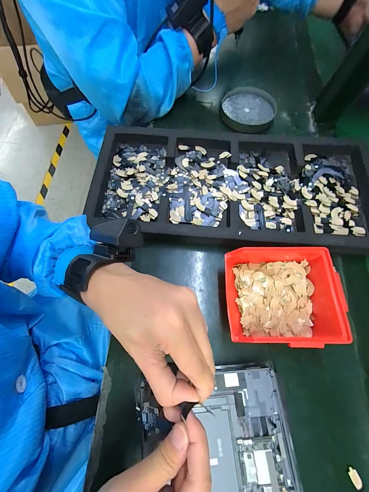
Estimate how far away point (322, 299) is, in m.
0.253
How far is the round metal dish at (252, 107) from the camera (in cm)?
44.8
